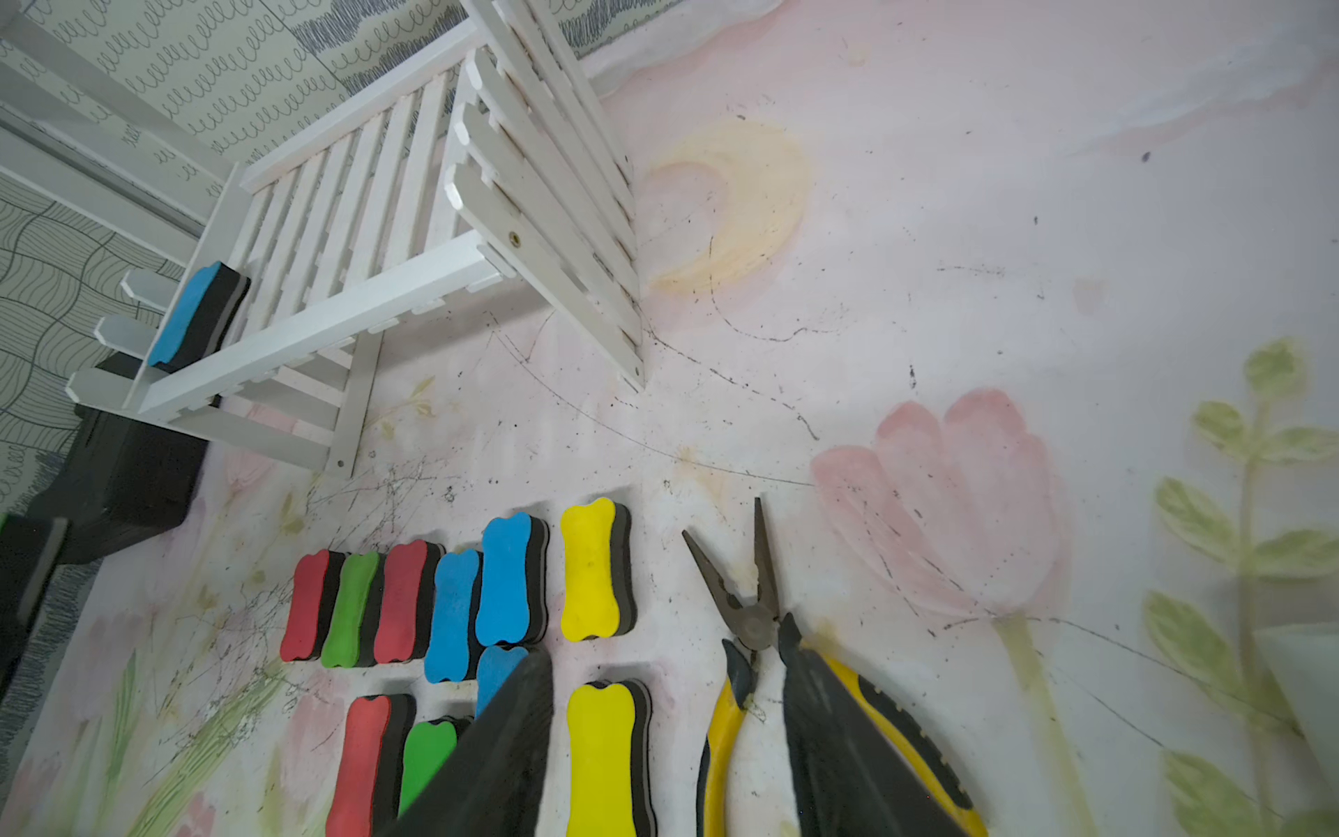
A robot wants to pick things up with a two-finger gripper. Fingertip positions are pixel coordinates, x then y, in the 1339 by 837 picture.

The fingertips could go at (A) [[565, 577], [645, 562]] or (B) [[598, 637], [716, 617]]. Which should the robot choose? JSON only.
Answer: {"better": "A", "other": "finger_hits_object"}

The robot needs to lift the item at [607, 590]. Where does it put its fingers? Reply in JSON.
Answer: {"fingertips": [[556, 540], [648, 534]]}

